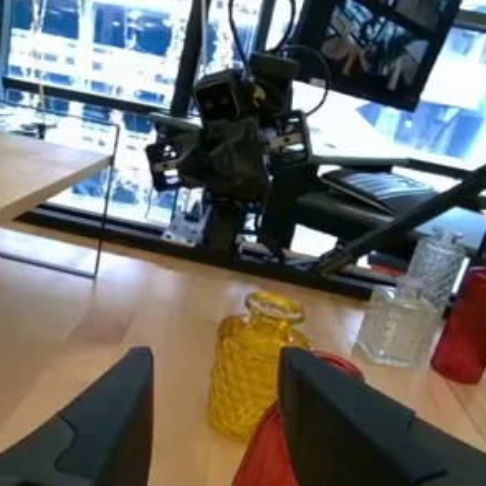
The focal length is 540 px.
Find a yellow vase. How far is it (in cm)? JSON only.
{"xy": [257, 333], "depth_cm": 37.0}
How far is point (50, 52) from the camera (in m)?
2.529
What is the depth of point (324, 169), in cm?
120.1
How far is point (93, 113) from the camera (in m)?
2.574
